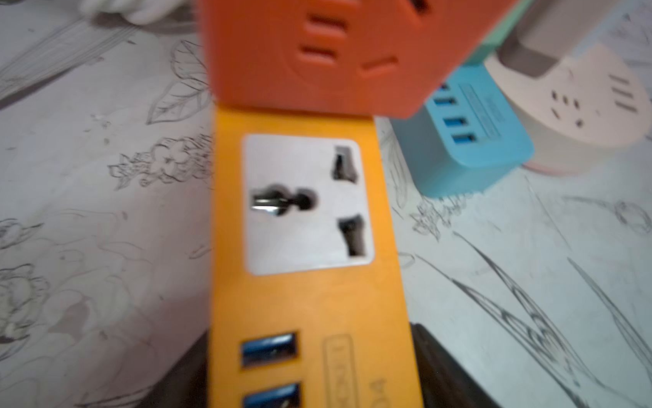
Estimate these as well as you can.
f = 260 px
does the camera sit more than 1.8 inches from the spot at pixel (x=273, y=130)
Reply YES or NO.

YES

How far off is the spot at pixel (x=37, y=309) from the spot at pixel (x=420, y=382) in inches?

Roughly 5.3 inches

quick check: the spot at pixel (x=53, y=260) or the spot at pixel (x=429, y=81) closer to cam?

The spot at pixel (x=429, y=81)

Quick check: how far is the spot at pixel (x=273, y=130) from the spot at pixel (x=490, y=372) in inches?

Roughly 5.0 inches

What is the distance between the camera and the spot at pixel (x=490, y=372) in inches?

Roughly 4.5 inches

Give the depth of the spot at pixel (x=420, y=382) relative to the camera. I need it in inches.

Roughly 2.9 inches

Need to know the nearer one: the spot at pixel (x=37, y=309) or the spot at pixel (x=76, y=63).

The spot at pixel (x=37, y=309)

